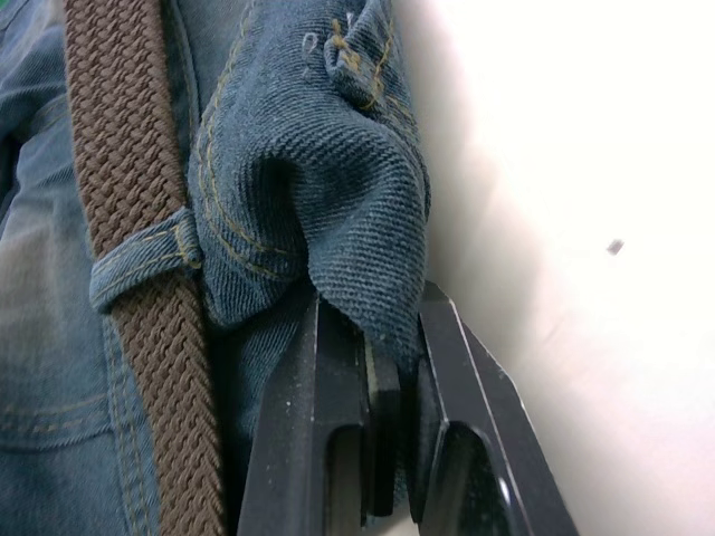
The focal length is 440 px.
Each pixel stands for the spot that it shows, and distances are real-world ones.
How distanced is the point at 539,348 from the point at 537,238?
0.076ft

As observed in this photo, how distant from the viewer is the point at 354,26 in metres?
0.083

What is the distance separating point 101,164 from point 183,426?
2.57 inches

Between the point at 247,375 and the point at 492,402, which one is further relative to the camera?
the point at 247,375

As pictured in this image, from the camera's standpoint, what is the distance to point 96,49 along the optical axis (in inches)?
4.63

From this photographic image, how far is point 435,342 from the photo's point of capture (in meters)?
0.066

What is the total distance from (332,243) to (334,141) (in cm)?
1.6

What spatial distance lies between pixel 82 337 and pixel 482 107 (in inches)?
4.44

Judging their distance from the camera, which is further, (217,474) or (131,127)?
(131,127)

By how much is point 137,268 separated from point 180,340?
0.059ft

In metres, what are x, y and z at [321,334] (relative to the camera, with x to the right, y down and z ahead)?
(-0.005, 0.010, 0.065)

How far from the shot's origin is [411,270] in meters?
0.067

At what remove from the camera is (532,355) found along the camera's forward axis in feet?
0.296

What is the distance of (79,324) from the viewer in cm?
11.0

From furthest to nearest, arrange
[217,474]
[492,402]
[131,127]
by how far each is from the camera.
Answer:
[131,127], [217,474], [492,402]

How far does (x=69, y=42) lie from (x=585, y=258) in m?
0.143

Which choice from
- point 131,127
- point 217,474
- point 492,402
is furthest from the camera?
point 131,127

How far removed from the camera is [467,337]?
0.221 ft

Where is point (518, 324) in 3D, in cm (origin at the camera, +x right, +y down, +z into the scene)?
(3.4, 1.2, 9.3)

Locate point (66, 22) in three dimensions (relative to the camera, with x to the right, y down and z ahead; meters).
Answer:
(-0.082, -0.069, 0.124)

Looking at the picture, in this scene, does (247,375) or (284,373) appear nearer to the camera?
(284,373)

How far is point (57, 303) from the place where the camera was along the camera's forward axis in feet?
0.375

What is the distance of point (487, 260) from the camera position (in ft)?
0.322
